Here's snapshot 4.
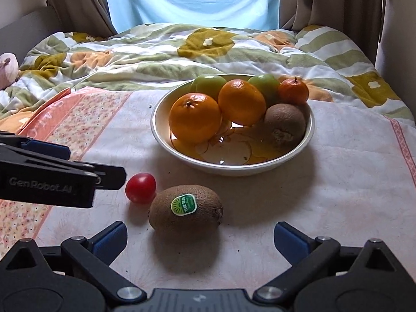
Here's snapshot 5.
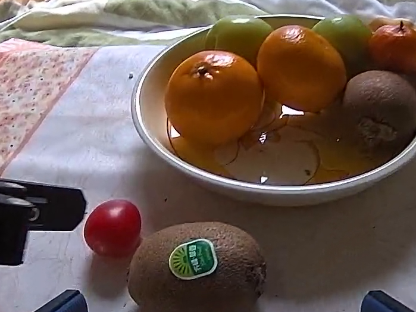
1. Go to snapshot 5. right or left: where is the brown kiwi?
right
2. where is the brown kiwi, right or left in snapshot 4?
right
